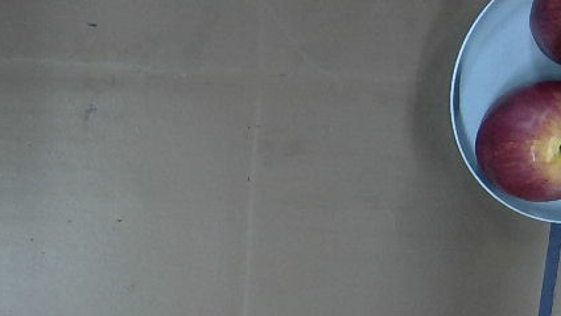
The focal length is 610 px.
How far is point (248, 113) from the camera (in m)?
0.445
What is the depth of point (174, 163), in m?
0.449
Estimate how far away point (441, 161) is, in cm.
45.2
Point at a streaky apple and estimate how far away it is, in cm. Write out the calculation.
Position in the image: (544, 142)
Edges: (544, 82), (544, 200)
Size in pixels = 200 − 82 = 118 px
Physical size ≈ 7.6 cm
Depth = focal length × physical size / size in pixels = 610 × 7.6 / 118 = 39.3 cm
